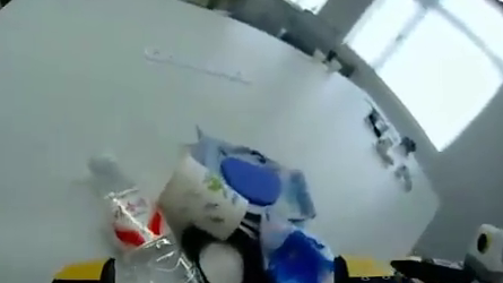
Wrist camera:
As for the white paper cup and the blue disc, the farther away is the blue disc.
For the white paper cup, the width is 3 in.
